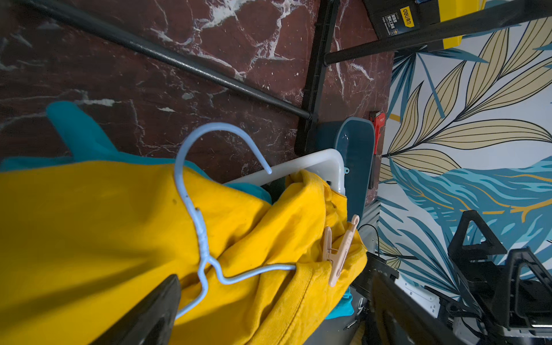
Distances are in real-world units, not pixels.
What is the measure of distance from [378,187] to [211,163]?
0.627 metres

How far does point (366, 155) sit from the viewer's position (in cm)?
44.7

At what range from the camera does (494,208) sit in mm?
504

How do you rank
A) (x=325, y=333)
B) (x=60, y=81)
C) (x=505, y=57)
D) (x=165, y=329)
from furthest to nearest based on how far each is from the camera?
(x=325, y=333) → (x=505, y=57) → (x=60, y=81) → (x=165, y=329)

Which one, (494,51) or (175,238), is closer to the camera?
(175,238)

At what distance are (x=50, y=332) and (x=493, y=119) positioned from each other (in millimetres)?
773

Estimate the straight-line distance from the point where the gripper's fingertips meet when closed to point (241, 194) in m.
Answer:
0.054

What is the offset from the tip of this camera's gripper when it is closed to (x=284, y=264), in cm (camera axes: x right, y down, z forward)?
(0.7, 2.2, 6.5)

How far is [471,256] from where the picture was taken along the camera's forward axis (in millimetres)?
306

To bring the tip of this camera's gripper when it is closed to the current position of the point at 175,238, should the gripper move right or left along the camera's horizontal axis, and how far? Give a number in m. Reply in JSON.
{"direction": "left", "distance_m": 0.053}

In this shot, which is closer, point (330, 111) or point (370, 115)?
point (330, 111)

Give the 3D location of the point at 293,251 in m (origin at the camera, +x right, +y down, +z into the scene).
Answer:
(0.016, 0.064, 0.165)

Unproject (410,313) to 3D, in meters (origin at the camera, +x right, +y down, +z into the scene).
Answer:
(0.048, 0.048, 0.069)

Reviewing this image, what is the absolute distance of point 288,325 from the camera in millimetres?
153

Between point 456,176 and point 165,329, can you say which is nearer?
point 165,329

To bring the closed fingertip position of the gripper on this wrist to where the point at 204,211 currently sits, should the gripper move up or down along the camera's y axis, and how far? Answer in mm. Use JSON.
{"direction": "up", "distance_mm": 29}

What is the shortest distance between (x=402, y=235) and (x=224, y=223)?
76.9 centimetres

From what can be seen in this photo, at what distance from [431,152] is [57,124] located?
0.760 m

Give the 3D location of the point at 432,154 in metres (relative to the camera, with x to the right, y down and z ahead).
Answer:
(0.474, -0.049, 0.582)

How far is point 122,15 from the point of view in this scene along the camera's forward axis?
0.569 ft

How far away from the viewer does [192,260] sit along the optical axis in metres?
0.115

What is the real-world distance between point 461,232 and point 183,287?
0.396 meters

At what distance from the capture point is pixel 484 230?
0.961 feet

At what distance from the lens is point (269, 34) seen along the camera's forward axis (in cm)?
27.8

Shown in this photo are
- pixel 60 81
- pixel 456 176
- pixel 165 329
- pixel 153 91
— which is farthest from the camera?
pixel 456 176

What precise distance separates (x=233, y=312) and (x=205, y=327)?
0.064ft

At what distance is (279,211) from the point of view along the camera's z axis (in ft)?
0.485
